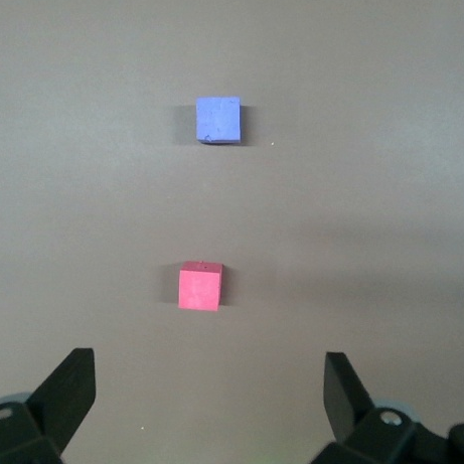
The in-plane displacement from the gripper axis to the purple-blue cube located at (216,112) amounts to 0.015 meters left and 0.188 meters up.
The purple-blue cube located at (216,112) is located 0.441 meters from the end effector's fingertips.
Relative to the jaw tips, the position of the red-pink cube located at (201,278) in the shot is higher.
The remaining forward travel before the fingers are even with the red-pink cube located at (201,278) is 0.411 meters.
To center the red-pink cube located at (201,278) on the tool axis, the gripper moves 0.039 meters left and 0.050 meters down.
